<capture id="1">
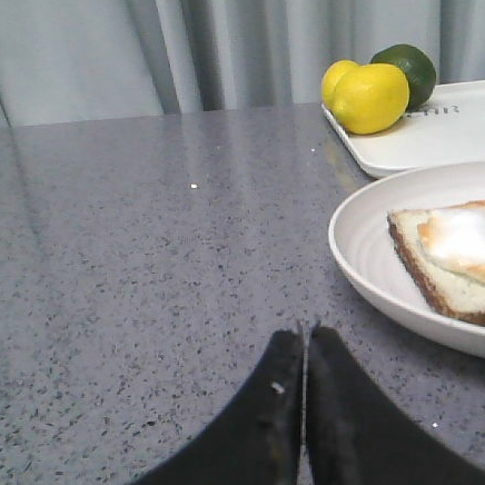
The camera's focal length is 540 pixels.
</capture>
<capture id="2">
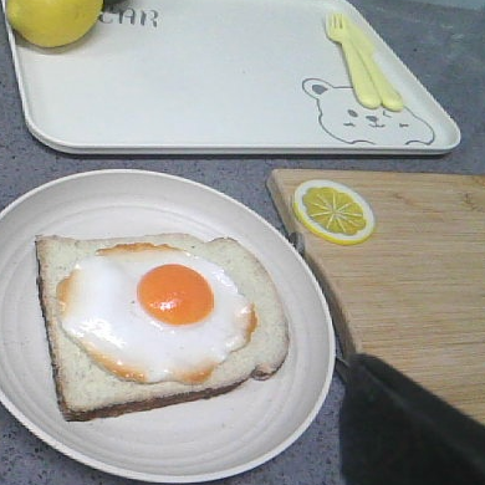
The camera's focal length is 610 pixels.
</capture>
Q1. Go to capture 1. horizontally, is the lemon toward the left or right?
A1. right

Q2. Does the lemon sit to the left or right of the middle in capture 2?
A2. left

